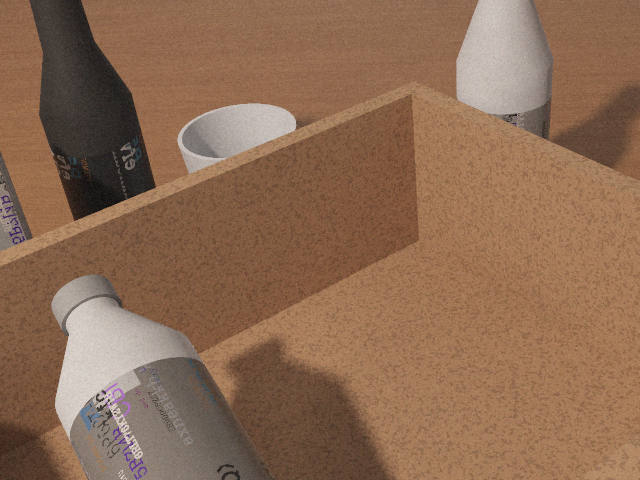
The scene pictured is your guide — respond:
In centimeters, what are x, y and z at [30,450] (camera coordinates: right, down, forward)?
(-16.7, 12.1, 47.6)

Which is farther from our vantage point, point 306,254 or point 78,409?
point 306,254

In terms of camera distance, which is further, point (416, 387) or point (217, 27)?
point (217, 27)

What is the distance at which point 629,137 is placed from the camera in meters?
0.698

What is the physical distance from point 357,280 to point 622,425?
201 millimetres

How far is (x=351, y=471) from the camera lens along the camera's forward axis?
1.441 feet

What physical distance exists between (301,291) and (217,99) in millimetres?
355

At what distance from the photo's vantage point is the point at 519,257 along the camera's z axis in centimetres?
51.3

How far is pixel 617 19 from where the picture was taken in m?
0.908

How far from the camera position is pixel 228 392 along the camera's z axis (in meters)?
0.497

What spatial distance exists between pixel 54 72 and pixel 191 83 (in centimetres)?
39.2

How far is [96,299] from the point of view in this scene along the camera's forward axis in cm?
38.0

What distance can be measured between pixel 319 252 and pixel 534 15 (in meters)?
0.200

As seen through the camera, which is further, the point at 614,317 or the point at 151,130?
the point at 151,130

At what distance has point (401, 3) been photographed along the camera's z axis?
1023mm

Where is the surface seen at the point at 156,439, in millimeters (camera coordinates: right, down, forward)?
(-63, 76, 316)

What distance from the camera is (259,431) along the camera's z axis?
469 mm
